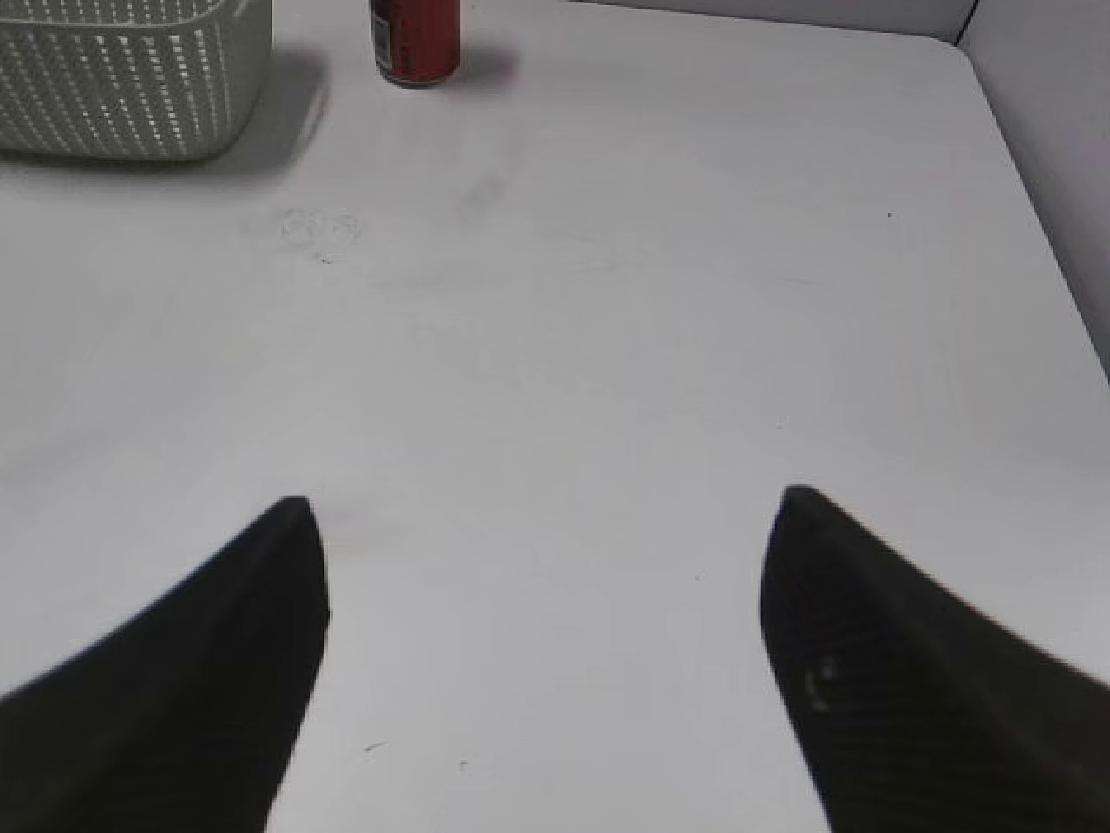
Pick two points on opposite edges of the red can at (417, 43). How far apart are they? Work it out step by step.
Real span ~ 5.2 cm
Opposite edges: (373, 43), (458, 43)
Span in pixels = 458 - 373 = 85 px
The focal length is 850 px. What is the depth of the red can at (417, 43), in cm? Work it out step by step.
Distance = focal length * real span / span in pixels = 850 * 5.2 / 85 = 52.0 cm
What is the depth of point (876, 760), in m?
0.090
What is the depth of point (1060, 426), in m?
0.411
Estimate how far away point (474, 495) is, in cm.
36.3
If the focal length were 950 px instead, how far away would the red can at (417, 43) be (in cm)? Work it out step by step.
Distance = focal length * real span / span in pixels = 950 * 5.2 / 85 = 58.1 cm
